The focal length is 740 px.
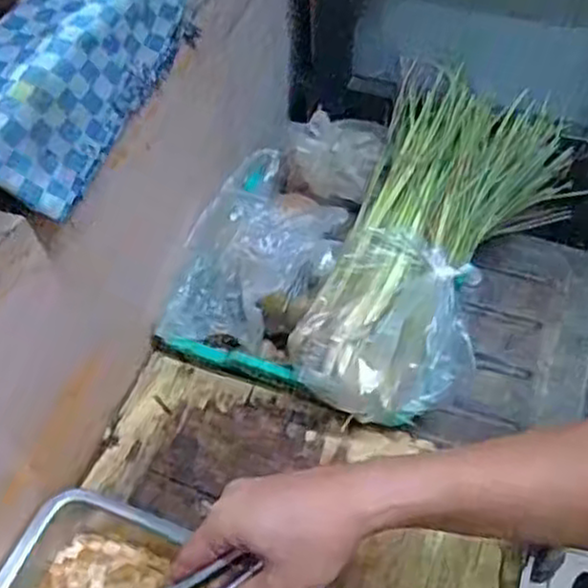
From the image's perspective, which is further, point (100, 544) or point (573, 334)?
point (573, 334)

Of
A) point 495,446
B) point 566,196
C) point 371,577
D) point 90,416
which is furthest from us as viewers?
point 566,196

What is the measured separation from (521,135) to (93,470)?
0.651 metres

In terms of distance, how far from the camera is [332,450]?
806 mm

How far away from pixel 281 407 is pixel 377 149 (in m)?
0.349

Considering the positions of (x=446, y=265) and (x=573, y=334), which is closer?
(x=446, y=265)

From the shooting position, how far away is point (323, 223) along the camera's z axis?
2.854ft

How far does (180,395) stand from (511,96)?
59.7cm

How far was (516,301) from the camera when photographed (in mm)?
1009

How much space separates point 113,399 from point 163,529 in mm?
167

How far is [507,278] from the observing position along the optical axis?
103.4 centimetres

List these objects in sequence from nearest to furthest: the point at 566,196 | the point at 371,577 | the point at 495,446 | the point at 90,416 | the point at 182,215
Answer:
the point at 495,446 < the point at 371,577 < the point at 90,416 < the point at 182,215 < the point at 566,196

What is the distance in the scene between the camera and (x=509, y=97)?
3.310 feet

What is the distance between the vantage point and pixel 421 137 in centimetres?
93.6

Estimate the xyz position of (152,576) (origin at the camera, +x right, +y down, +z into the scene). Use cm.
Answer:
(-13.2, 26.3, 70.5)

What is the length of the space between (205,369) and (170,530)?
0.637ft

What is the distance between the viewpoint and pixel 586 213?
107.2cm

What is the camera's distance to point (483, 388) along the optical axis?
3.012ft

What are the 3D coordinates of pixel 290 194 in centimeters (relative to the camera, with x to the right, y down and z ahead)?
(-0.5, -12.2, 90.6)

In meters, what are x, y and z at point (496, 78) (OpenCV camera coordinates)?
(0.276, -0.293, 1.006)

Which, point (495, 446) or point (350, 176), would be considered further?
point (350, 176)

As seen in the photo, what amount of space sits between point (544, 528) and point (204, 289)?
18.79 inches

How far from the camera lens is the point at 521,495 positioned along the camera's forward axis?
0.464 metres
